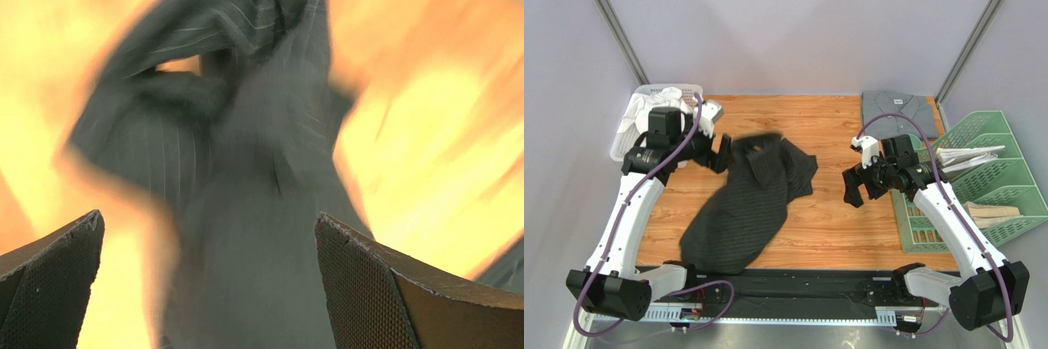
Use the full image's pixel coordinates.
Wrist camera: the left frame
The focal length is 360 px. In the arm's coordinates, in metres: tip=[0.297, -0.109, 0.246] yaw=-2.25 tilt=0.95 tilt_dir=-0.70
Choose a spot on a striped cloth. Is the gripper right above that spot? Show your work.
Striped cloth: at (250, 224)
Going straight down, the gripper lands at: (203, 212)
Error right in the image ≈ 0.053 m
Error up in the image ≈ -0.013 m
Image right, in the arm's axes = (cos(yaw), sin(yaw)) = (cos(-2.25), sin(-2.25)) = (-0.628, -0.778)
Image up, in the arm's axes = (-sin(yaw), cos(yaw)) = (0.778, -0.628)
Move = error right × image right + error up × image up = 0.053 × (-0.628, -0.778) + (-0.013) × (0.778, -0.628) = (-0.043, -0.033) m
Target = tip + move = (0.297, -0.109) + (-0.043, -0.033) = (0.254, -0.142) m
Distance to move = √((-0.043)² + (-0.033)²) = 0.054 m
Lined up (within 0.02 m)? 0.054 ≥ 0.02, so no
